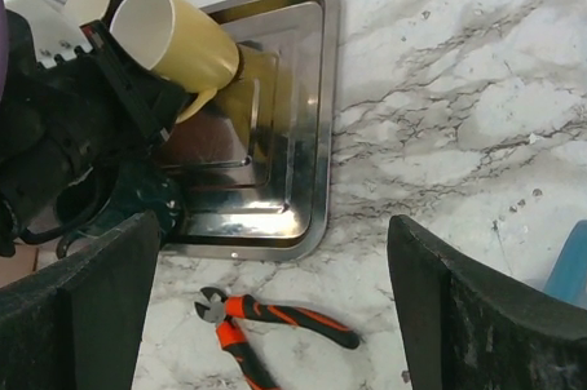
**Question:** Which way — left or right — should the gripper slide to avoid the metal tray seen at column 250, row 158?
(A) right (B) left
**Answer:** (A) right

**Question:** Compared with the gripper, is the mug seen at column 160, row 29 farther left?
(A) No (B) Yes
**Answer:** (B) Yes

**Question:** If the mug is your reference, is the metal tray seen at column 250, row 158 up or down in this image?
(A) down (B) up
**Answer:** (A) down

